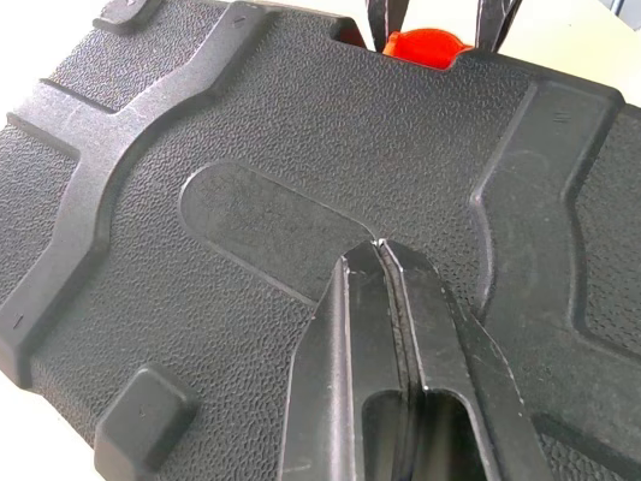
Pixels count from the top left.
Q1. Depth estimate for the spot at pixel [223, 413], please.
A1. 110 millimetres.

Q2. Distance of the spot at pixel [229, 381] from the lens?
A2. 112 millimetres.

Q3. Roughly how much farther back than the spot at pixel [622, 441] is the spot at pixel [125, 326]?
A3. 40 millimetres.

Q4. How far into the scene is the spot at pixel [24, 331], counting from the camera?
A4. 125 millimetres.

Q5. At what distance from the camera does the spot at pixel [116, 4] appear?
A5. 172 millimetres.

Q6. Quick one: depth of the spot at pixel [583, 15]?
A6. 179 millimetres.

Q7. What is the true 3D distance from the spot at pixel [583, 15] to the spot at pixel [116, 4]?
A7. 178 millimetres.

